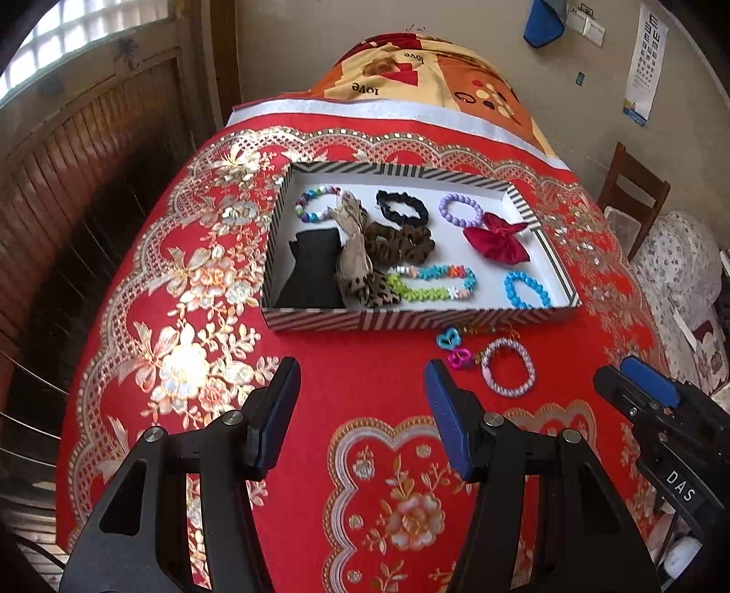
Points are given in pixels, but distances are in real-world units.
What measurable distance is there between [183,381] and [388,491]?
0.631ft

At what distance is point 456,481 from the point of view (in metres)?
0.180

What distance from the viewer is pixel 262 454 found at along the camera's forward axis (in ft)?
0.223

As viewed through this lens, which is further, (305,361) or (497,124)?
(497,124)

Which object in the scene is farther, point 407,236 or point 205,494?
point 407,236

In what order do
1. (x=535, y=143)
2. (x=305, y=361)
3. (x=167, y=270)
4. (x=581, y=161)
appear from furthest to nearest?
(x=581, y=161) → (x=535, y=143) → (x=167, y=270) → (x=305, y=361)

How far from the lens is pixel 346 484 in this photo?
0.176 meters

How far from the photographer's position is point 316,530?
152 mm

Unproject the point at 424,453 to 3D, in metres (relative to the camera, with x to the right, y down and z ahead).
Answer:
(0.050, 0.121, 0.193)

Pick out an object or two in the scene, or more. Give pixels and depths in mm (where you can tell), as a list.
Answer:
- red bow (497, 244): 296 mm
- patterned blanket (410, 73): 440 mm
- striped tray (319, 318): 219 mm
- pink-white beaded bracelet (508, 367)
- blue bead bracelet (526, 289)
- red floral cloth (191, 283): 259 mm

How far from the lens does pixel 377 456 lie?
190mm

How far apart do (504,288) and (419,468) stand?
0.691 feet

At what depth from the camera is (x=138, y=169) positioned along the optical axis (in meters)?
0.378

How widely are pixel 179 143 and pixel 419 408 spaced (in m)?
0.712

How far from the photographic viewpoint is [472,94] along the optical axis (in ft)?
1.563

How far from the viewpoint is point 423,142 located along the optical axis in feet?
1.318

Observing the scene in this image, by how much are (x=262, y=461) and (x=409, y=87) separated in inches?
23.66

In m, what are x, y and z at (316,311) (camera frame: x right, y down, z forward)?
(-0.034, 0.009, 0.210)
